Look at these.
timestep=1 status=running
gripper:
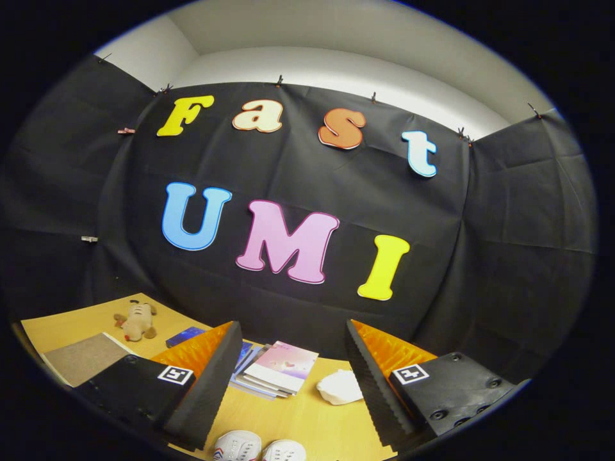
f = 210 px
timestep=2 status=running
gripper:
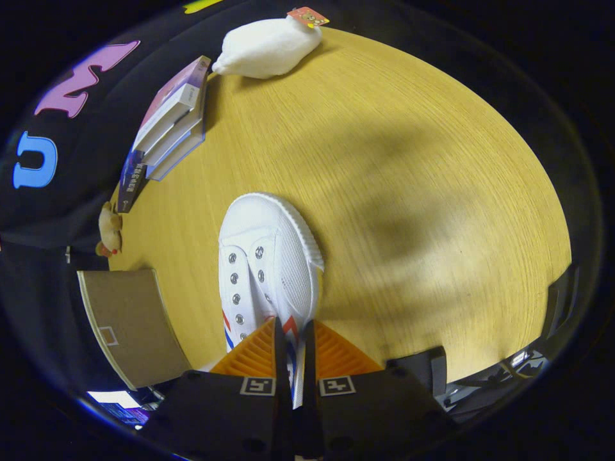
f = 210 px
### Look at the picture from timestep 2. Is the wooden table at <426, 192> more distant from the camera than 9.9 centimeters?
Yes

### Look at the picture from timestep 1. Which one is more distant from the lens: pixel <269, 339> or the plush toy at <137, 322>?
Pixel <269, 339>

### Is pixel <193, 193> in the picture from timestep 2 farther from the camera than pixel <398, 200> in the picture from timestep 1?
No

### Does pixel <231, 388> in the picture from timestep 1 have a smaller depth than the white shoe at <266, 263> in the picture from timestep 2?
No

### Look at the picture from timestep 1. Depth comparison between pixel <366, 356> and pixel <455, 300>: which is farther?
Pixel <455, 300>

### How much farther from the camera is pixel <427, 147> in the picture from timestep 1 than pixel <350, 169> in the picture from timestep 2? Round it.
65 centimeters

